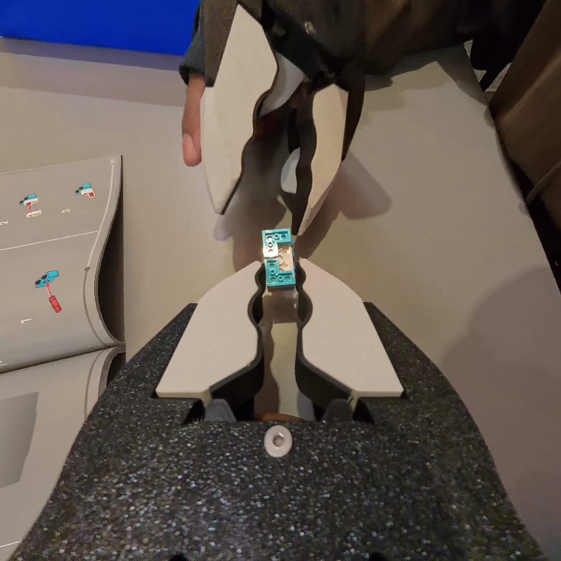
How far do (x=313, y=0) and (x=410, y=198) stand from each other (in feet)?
0.490

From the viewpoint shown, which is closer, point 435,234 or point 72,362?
point 72,362

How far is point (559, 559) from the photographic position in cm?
12.6

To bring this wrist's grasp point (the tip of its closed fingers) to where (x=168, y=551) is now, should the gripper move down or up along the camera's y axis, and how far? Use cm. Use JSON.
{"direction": "down", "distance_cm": 5.2}

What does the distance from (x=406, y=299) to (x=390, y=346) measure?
11.6 cm

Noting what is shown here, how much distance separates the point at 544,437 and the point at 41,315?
0.314 metres

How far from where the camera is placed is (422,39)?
25.2 cm

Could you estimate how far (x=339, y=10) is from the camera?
131 mm

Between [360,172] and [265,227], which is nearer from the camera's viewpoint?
[265,227]

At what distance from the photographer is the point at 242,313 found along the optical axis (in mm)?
89

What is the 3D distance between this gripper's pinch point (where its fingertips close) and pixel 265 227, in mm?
63

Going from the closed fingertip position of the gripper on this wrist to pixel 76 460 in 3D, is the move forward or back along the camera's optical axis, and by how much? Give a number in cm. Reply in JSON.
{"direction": "back", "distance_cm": 9.4}

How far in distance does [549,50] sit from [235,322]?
32.2cm

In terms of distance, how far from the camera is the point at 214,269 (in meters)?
0.182

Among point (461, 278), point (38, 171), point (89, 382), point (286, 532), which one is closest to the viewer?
point (286, 532)

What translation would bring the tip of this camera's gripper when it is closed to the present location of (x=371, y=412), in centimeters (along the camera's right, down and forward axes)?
(2.4, 4.2, -8.6)

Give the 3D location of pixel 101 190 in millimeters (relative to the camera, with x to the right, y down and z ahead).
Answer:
(-151, -76, 199)

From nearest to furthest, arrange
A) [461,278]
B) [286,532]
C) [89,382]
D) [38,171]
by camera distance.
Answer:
[286,532] < [89,382] < [461,278] < [38,171]

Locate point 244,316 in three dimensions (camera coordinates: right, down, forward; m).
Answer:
(-0.013, 0.013, 0.087)

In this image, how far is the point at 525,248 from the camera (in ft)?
0.630

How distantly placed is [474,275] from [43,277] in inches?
11.89

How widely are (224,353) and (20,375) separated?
156 mm

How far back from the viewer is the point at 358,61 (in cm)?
14.8

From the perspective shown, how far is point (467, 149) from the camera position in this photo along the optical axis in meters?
0.229

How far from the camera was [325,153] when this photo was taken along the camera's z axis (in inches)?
5.77

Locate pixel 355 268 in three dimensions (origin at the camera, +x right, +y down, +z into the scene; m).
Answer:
(0.059, -0.009, 0.184)

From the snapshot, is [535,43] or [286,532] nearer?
[286,532]
